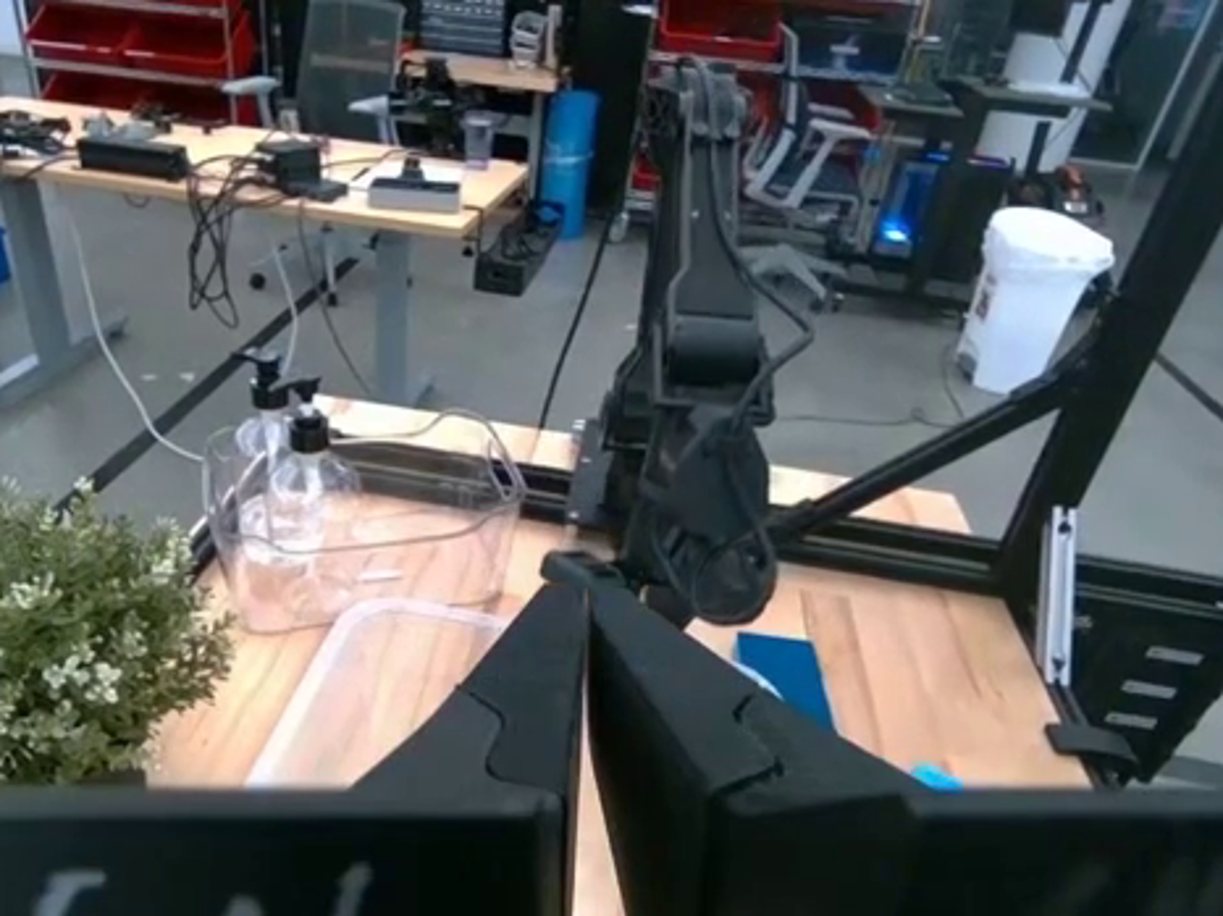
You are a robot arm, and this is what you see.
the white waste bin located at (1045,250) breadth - 34.4 centimeters
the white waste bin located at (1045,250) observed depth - 293.7 centimeters
